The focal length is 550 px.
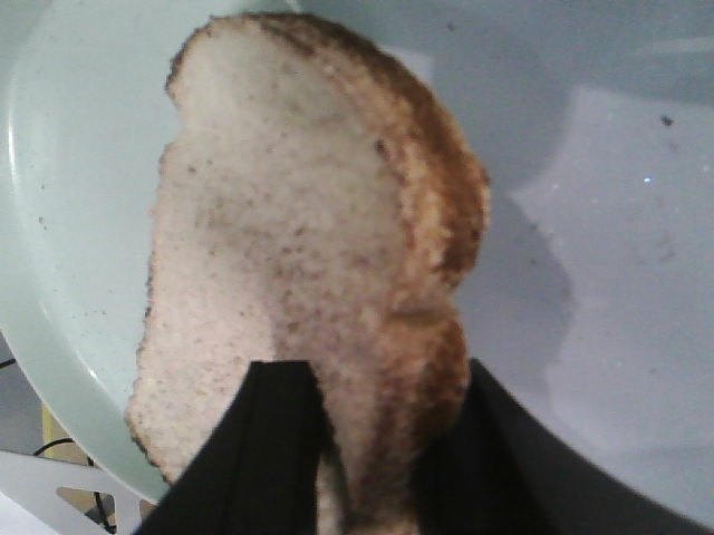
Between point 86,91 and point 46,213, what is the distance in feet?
0.192

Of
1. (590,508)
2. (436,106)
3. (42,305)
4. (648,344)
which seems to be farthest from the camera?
(42,305)

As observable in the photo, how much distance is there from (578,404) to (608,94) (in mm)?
68

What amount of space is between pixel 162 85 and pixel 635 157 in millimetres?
130

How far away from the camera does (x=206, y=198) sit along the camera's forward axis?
0.416 ft

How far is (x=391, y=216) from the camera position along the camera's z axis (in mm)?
89

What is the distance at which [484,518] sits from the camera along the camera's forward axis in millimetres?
81

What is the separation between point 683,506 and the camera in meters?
0.120

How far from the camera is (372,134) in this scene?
8.9 centimetres

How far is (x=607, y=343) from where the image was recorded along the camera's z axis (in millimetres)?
120

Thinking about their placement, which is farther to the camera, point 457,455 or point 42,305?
point 42,305

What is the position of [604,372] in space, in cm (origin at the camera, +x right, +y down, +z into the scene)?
(5.5, 2.6, 12.2)

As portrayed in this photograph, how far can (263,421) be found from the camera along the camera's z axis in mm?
98

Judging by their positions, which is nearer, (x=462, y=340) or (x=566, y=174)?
(x=462, y=340)

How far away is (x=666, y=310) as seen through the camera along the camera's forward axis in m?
0.113

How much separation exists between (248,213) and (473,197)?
1.96 inches

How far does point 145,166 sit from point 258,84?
0.087 meters

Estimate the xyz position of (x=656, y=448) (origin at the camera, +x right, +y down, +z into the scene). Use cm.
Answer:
(6.6, 4.2, 12.0)

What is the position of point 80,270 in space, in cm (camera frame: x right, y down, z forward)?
(-10.5, 0.6, 21.4)

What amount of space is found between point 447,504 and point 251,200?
68mm

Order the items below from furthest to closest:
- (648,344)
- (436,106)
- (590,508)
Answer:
(648,344) → (436,106) → (590,508)

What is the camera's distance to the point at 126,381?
0.705ft

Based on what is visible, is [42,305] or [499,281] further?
[42,305]
